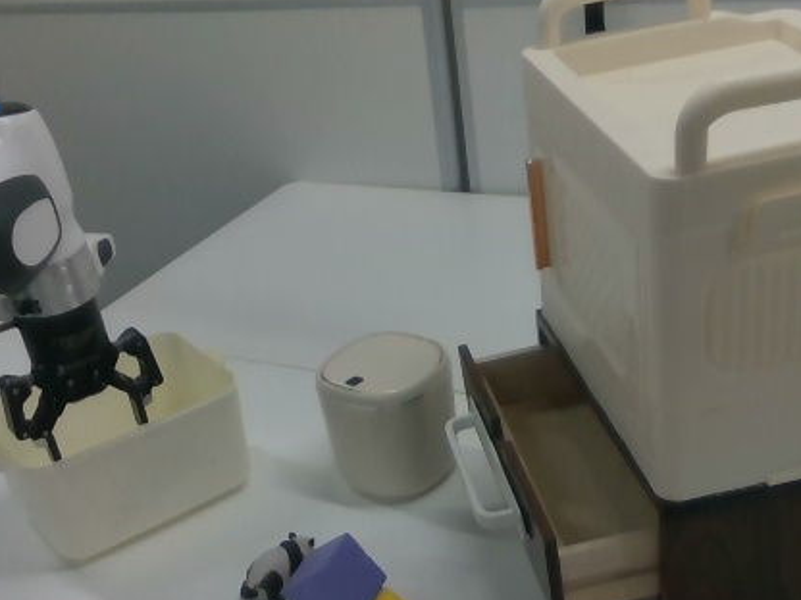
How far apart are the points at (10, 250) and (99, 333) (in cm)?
18.1
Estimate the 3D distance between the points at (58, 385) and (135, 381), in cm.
8.4
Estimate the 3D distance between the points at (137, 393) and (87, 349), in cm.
9.2
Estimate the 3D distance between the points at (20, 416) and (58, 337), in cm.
9.3
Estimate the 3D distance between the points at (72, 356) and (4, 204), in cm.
19.3
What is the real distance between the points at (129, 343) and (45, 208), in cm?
20.8
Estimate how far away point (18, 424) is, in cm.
111.0
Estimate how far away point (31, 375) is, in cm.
110.9
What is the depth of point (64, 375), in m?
1.116
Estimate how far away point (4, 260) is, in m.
0.927
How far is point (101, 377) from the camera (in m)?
1.131
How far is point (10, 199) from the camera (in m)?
0.930
